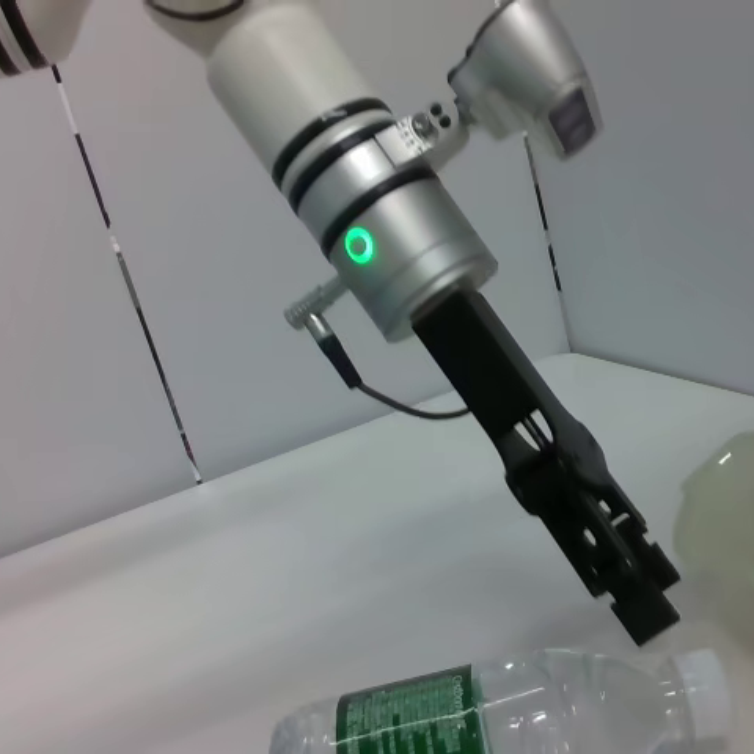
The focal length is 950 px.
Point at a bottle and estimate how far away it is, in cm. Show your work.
Location: (555, 699)
Opposite edges: (324, 702), (729, 702)
Span in pixels = 729 - 324 = 405 px
Real span: about 15.9 cm
Depth = focal length * real span / span in pixels = 950 * 15.9 / 405 = 37.3 cm
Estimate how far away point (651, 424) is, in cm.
75.1
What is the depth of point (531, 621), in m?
0.52
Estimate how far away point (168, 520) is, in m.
0.81
